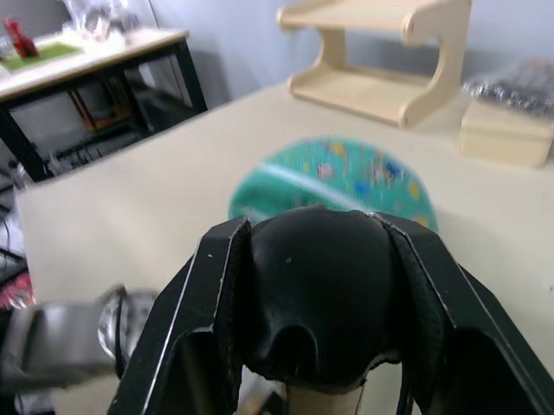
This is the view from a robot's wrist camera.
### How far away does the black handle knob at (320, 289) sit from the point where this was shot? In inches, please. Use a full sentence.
The black handle knob at (320, 289) has a depth from the camera of 2.6 inches.

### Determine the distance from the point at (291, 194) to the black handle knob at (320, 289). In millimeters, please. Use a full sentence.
The real-world distance between the point at (291, 194) and the black handle knob at (320, 289) is approximately 204 millimeters.

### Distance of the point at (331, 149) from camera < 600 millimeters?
Yes

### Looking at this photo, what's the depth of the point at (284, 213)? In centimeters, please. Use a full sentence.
The distance from the camera to the point at (284, 213) is 8.6 centimeters.

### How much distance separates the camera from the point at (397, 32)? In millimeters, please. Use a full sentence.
The range from the camera to the point at (397, 32) is 516 millimeters.

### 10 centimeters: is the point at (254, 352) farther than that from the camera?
No

